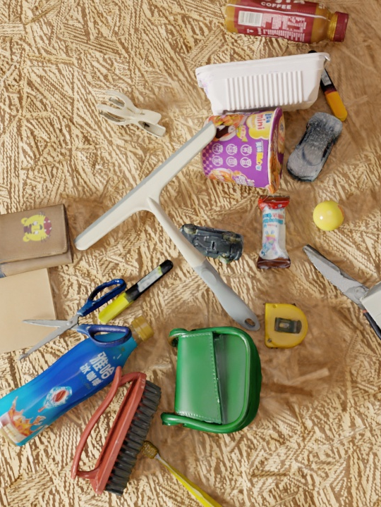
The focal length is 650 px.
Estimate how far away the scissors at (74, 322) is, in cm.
82.0
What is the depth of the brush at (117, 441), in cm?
77.9
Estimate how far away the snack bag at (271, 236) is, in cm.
86.2
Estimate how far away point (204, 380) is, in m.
0.76
